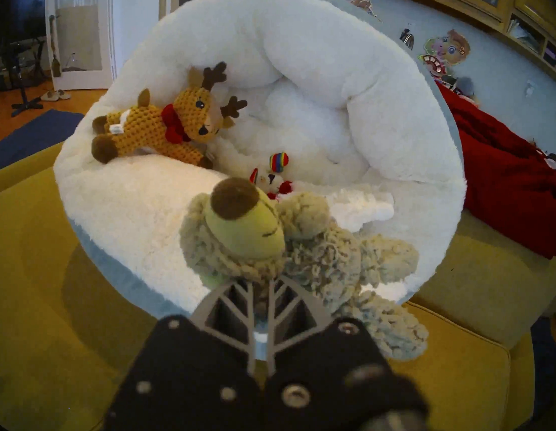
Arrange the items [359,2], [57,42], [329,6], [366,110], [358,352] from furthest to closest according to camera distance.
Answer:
1. [57,42]
2. [359,2]
3. [366,110]
4. [329,6]
5. [358,352]

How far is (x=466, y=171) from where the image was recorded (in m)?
0.40

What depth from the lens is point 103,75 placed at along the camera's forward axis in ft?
8.23

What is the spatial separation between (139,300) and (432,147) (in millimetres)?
341

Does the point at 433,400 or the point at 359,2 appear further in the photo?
the point at 359,2

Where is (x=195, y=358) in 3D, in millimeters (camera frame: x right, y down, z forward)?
(-22, 39, 62)

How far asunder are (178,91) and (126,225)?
0.20 metres

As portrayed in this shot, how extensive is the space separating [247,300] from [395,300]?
0.25m

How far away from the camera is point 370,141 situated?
30.6 centimetres

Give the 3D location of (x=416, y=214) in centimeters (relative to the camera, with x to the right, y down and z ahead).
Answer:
(16.2, -0.1, 28.2)

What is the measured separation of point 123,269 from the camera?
0.21 metres

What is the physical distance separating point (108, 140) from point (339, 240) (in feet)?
0.87

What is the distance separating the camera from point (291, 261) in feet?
0.36

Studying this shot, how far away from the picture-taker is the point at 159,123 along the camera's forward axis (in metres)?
0.28

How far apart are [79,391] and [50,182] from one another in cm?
46.3

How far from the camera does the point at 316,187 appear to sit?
0.34m

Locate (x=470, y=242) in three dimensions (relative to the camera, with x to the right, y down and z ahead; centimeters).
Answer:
(35.2, 5.0, 42.0)

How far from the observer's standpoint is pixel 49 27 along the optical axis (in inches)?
73.71

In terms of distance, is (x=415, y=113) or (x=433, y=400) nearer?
(x=415, y=113)

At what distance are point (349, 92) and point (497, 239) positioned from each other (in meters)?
0.40

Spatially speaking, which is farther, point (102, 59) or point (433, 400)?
point (102, 59)

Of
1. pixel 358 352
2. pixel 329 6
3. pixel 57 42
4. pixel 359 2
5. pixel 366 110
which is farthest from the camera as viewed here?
pixel 57 42

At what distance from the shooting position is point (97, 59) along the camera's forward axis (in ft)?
7.90
